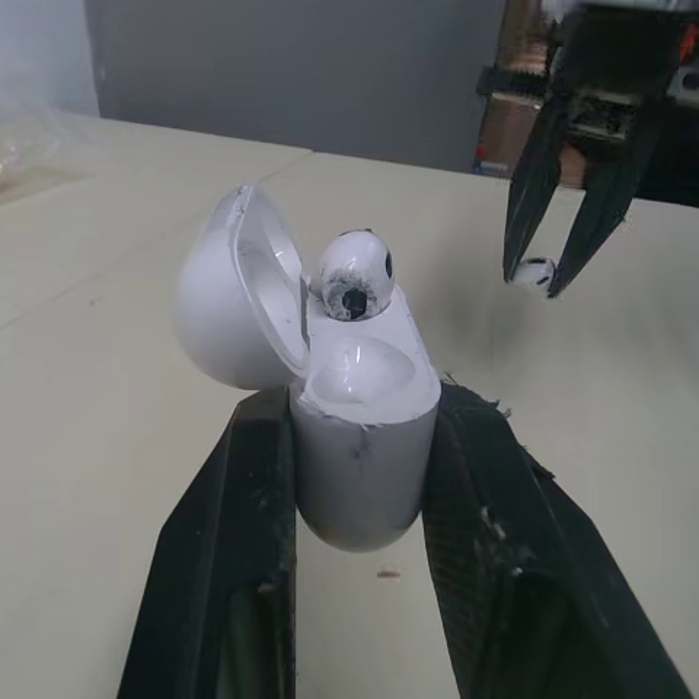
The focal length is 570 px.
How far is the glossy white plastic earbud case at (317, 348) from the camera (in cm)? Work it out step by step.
Physical span ≈ 5.1 cm
Edges: (217, 207), (421, 494)
Span in pixels = √((421 - 217)² + (494 - 207)²) = 352 px
Distance = focal length × physical span / span in pixels = 570 × 5.1 / 352 = 8.3 cm
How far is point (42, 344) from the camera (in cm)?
29.0
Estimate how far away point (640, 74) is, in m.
0.190
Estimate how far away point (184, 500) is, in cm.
6.7
